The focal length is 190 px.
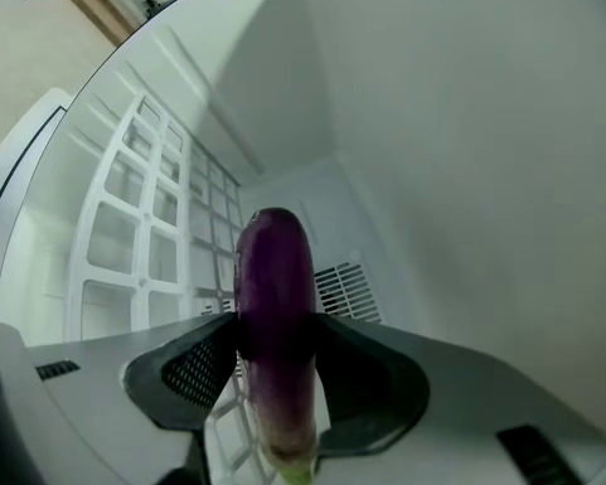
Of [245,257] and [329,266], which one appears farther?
[329,266]

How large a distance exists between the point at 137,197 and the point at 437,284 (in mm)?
316

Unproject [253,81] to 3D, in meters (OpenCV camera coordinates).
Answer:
(-0.036, -0.129, 0.120)

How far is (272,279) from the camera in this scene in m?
0.094

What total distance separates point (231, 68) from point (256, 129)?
62 mm

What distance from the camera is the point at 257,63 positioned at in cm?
10.8

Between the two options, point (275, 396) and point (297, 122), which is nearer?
point (275, 396)

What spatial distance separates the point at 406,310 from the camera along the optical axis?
0.163 meters

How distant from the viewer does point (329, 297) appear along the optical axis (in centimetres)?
18.8

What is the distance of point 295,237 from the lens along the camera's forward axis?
0.102 m

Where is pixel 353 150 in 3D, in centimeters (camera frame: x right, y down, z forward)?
(5.0, -8.7, 17.2)

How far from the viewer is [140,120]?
0.268ft

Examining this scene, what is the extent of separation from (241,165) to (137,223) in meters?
0.146

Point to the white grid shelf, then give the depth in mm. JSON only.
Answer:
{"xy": [141, 241], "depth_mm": 81}

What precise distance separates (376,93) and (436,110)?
47 mm

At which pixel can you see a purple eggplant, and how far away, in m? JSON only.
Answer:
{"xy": [276, 316], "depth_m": 0.092}

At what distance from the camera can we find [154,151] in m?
0.092

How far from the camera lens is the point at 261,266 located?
9.4 cm
